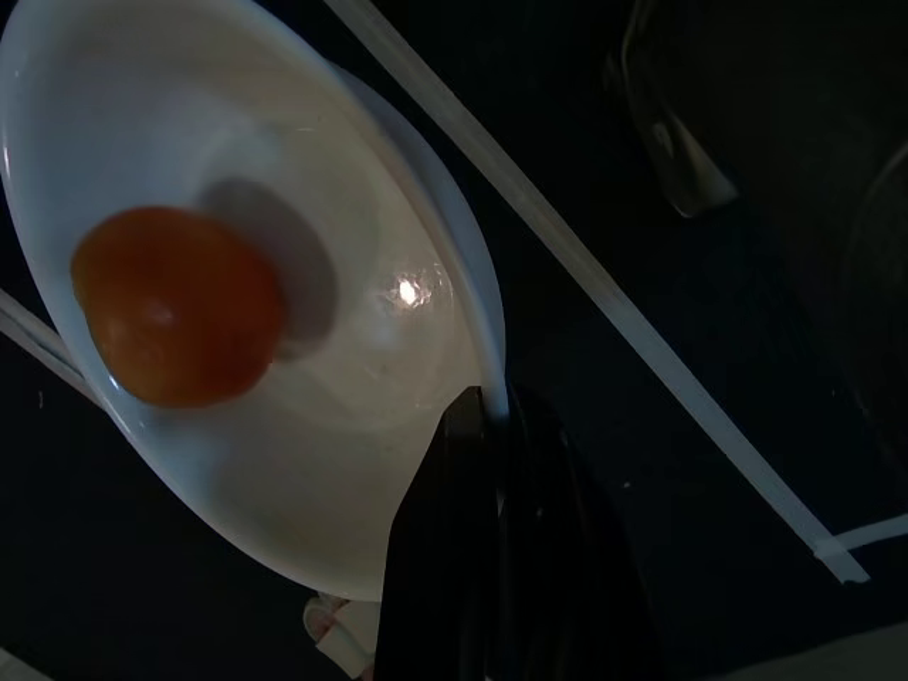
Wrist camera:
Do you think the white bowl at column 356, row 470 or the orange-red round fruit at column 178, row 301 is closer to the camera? orange-red round fruit
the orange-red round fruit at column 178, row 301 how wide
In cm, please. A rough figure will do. 4
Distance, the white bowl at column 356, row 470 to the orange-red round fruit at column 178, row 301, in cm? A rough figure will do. 7
